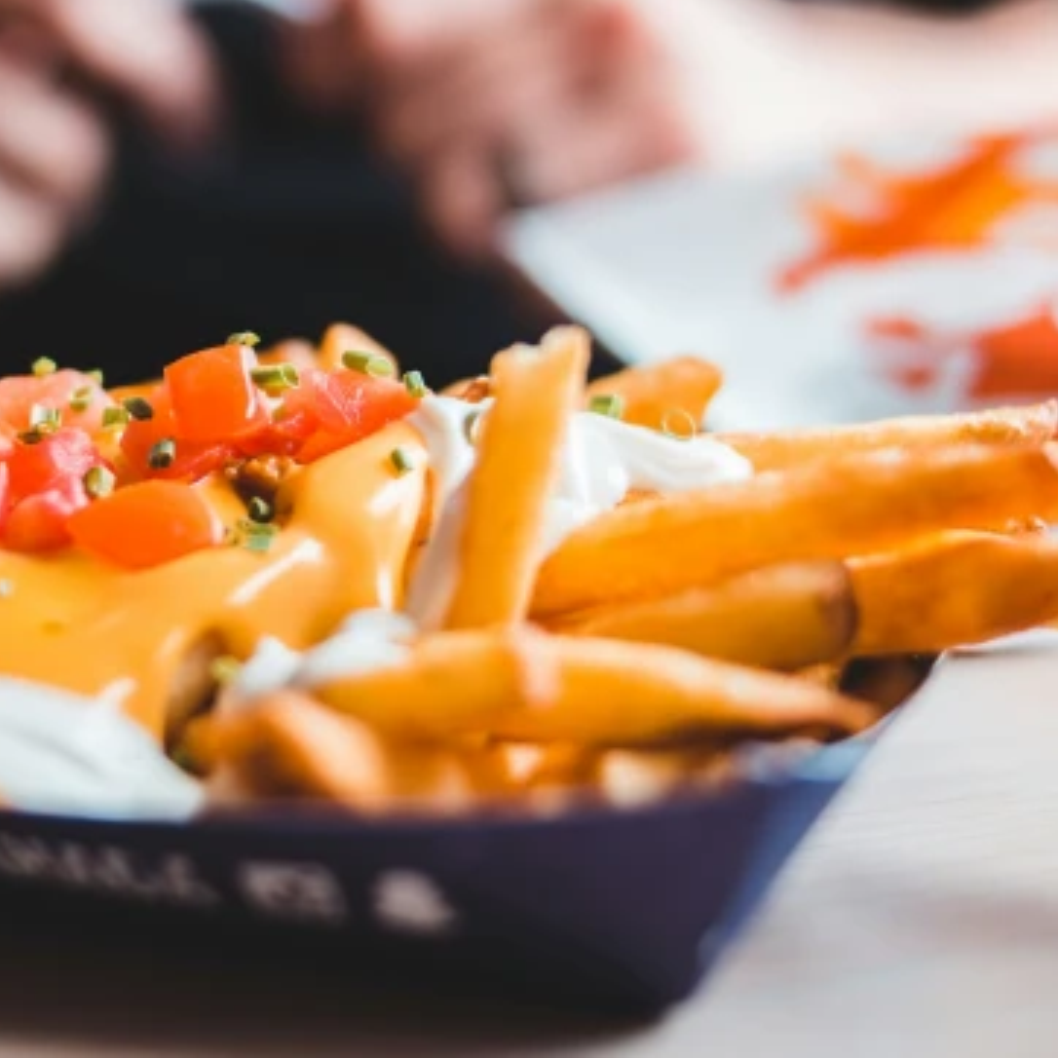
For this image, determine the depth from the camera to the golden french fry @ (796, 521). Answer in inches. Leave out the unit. 15.0
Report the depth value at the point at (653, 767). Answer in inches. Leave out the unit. 13.8
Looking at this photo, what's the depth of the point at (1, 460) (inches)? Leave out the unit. 15.6
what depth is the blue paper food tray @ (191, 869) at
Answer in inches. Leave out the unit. 13.6
